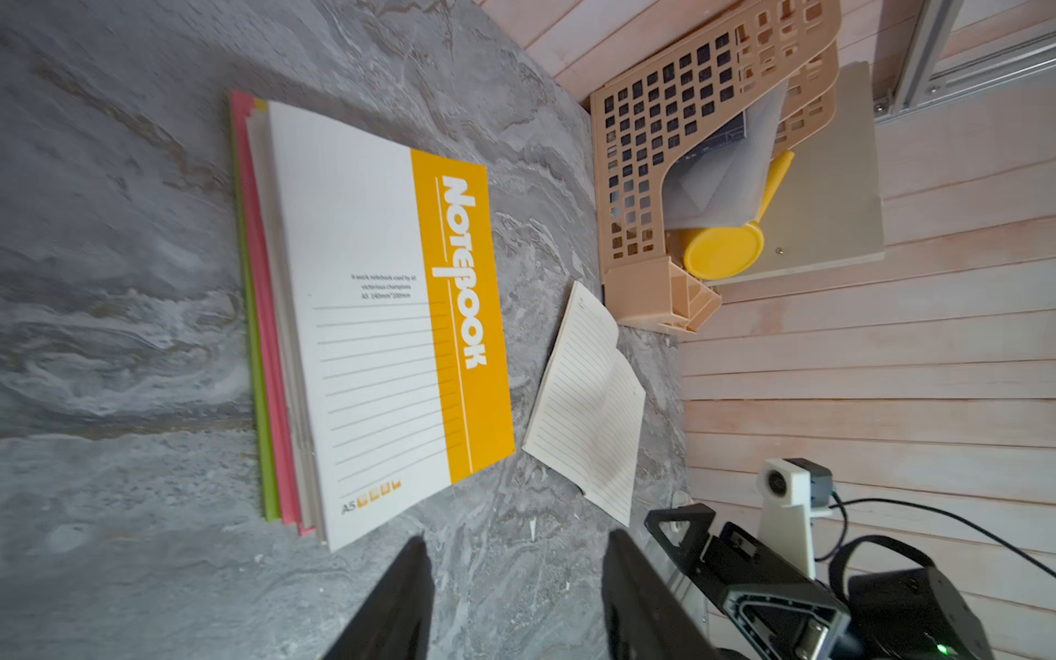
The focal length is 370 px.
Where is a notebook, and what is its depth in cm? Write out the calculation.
Position in the image: (368, 218)
Endpoints: (255, 324), (498, 298)
Apparent size = √((498 − 255)² + (324 − 298)²) = 244 px
True size ≈ 14.6 cm
Depth = focal length × true size / apparent size = 370 × 14.6 / 244 = 22.1 cm
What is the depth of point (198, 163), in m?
0.183
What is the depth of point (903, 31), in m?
0.483
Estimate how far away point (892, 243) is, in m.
0.610
